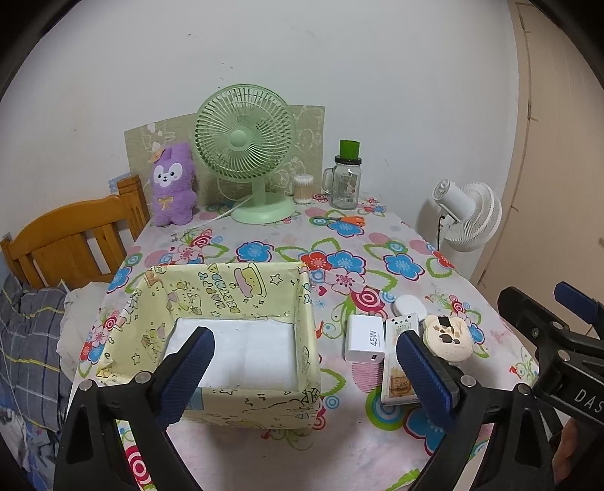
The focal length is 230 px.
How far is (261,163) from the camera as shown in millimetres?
430

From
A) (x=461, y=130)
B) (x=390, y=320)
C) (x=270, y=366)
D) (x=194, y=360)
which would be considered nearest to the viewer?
(x=194, y=360)

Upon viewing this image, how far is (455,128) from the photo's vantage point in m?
0.663

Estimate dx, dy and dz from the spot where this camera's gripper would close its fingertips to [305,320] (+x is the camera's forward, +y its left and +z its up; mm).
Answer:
(65, -1, -14)

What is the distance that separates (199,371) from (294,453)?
16.2 cm

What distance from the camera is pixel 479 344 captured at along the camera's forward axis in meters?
0.261

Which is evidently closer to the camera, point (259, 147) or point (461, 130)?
point (259, 147)

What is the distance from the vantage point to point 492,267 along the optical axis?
104.0 centimetres

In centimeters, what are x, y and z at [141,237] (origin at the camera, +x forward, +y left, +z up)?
(50.2, 42.9, 7.1)

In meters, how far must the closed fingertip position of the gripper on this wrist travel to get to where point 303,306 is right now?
0.079

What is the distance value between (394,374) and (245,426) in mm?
163

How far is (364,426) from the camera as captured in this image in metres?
0.193

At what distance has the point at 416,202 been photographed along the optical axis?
0.836 meters

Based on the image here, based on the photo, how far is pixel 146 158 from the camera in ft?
1.662

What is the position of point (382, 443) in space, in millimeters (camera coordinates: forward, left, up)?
(174, -80, -183)

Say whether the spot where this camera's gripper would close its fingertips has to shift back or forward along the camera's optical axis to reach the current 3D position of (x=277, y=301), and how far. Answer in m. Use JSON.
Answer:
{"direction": "forward", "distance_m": 0.143}

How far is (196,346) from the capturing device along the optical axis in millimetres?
91

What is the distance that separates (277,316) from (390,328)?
0.146m

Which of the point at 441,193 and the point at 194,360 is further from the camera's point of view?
the point at 441,193

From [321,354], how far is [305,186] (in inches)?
18.87

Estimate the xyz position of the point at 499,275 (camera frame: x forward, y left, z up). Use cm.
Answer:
(98.5, -112.7, -6.5)

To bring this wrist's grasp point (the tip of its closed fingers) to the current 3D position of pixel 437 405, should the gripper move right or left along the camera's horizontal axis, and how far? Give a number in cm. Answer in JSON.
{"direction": "right", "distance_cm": 4.9}

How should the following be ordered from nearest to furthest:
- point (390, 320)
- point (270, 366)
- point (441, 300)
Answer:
point (270, 366)
point (390, 320)
point (441, 300)

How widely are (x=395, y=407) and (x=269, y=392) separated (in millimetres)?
159

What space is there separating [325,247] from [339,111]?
440 millimetres

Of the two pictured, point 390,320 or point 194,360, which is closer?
point 194,360

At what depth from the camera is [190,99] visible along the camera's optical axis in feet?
1.494
